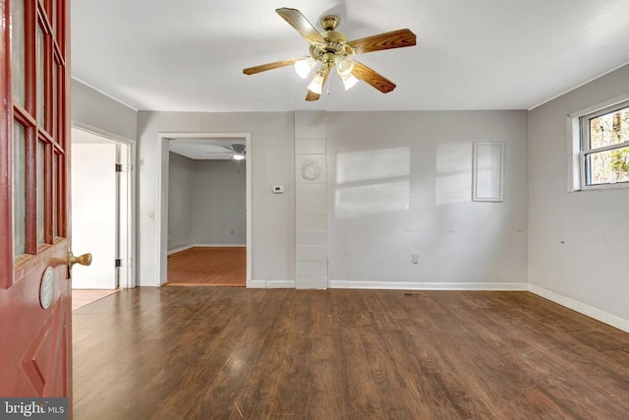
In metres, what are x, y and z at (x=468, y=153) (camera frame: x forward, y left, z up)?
(3.98, -2.09, 0.76)

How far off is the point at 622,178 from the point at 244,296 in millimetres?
4192

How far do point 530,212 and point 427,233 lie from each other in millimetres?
1380

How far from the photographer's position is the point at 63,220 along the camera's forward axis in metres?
0.92

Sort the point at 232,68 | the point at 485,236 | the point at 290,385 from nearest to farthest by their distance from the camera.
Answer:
the point at 290,385
the point at 232,68
the point at 485,236

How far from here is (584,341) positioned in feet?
8.13

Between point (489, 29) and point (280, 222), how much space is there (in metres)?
3.00

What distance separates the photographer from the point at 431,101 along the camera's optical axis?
367cm

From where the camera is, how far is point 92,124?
10.7 ft

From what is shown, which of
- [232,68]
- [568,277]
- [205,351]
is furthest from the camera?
[568,277]

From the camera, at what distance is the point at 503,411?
162 cm

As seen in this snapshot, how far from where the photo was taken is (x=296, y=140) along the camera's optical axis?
3.99 meters

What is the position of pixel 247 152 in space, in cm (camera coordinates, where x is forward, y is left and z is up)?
(405, 93, 79)

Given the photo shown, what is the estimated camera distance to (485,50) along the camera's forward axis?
8.00 feet

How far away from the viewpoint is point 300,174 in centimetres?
399

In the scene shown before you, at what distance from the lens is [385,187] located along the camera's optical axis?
4.03 metres

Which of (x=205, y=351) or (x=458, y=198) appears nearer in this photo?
(x=205, y=351)

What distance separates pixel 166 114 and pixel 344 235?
2983mm

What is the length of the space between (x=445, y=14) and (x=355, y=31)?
62 centimetres

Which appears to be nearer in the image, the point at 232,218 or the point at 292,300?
the point at 292,300

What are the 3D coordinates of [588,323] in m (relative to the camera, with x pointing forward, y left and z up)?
(2.87, -2.68, -1.11)

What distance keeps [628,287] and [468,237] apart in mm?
1555

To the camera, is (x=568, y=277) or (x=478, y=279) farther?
(x=478, y=279)
